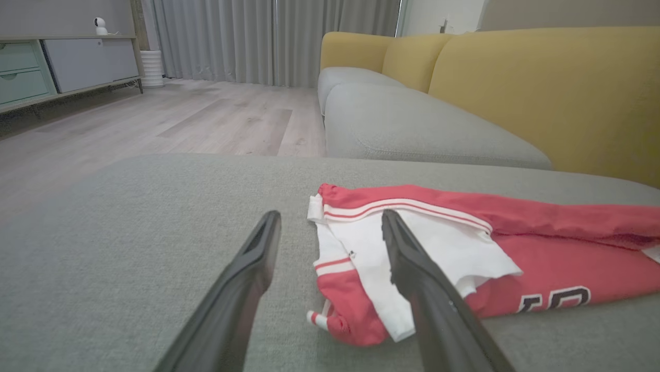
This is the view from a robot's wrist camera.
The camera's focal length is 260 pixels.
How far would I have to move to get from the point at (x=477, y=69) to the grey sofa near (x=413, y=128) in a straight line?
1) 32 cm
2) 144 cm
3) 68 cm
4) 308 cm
3
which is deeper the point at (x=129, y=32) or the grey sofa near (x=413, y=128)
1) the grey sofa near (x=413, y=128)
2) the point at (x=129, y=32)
2
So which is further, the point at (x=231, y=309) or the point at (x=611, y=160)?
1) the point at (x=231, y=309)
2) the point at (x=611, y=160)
2
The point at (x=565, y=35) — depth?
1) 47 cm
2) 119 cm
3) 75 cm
3
